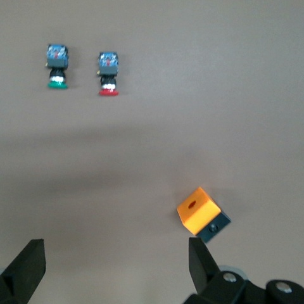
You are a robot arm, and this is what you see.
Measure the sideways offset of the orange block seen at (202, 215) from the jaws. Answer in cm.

Right by 14.9 cm.

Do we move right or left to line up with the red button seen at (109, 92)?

Left.

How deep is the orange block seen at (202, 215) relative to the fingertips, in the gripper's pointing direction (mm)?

Roughly 300 mm.

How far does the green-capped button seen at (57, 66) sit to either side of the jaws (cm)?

Left by 13.0 cm.

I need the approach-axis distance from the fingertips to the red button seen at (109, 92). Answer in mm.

Roughly 328 mm.

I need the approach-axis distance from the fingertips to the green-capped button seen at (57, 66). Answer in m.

Roughly 0.323 m.

